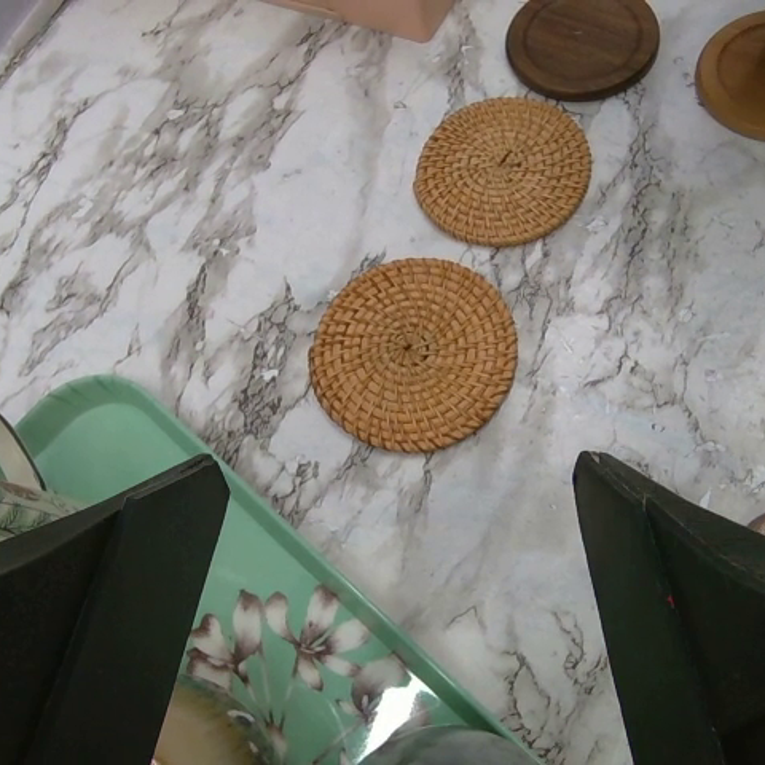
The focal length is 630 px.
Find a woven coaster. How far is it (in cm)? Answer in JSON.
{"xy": [413, 357], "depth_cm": 31.9}
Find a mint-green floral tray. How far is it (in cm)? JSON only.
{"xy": [286, 633], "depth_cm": 28.5}
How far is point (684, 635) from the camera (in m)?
0.09
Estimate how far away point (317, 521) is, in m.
0.30
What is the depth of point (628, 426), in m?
0.30
